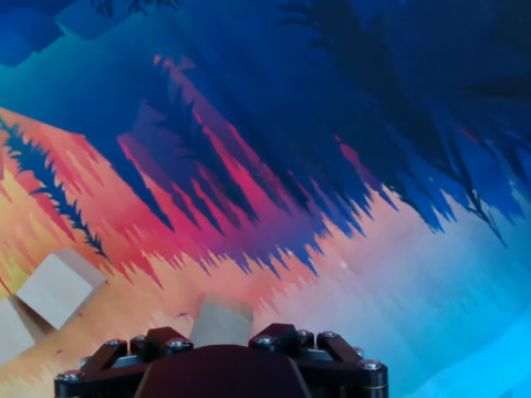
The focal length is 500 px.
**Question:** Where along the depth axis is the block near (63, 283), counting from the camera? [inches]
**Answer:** about 10.6 in

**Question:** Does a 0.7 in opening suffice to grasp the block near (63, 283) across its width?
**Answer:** no

